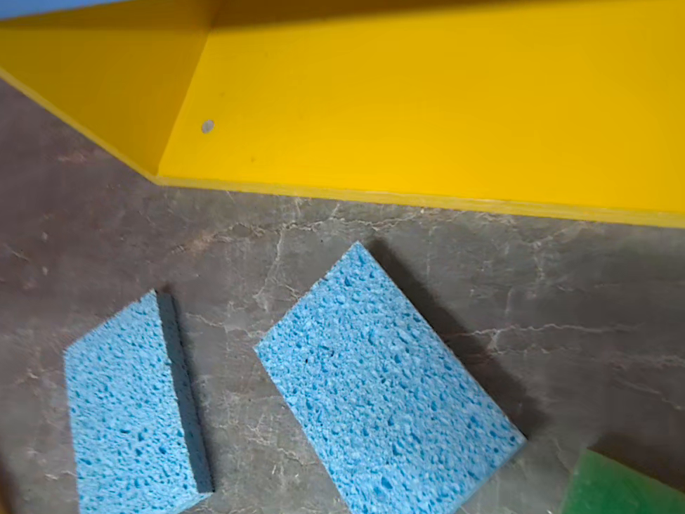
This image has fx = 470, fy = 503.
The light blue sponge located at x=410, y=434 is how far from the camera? 20.7cm or so.
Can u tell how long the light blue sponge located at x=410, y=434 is I'd put the light blue sponge located at x=410, y=434 at 12.1cm.
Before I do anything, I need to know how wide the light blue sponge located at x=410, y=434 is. I'd put it at 7.5cm.
